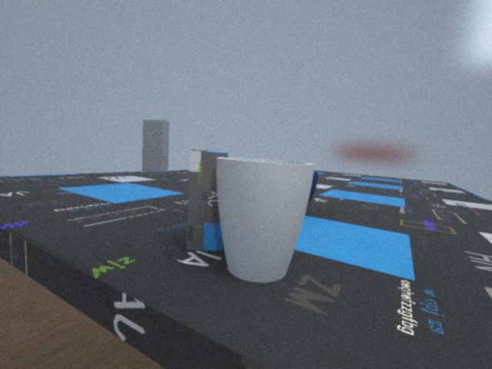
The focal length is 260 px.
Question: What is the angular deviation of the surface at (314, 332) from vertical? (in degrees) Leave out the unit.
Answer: 90

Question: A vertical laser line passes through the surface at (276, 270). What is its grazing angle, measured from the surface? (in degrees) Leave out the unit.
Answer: 14

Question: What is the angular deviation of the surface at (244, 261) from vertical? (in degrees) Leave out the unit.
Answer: 13

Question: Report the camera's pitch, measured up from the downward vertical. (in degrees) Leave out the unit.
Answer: 83

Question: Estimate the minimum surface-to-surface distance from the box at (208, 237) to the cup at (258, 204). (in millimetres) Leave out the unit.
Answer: 5

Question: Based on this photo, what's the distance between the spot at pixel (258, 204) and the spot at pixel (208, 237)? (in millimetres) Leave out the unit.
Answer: 67

